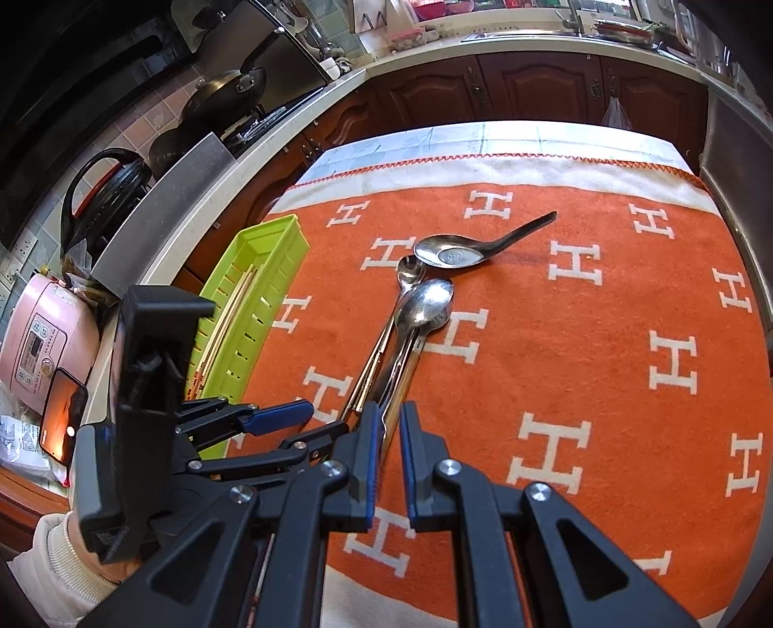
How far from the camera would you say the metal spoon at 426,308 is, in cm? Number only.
22.0
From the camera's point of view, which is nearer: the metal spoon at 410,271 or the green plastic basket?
metal spoon
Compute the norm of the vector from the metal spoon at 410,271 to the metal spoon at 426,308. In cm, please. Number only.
4.5
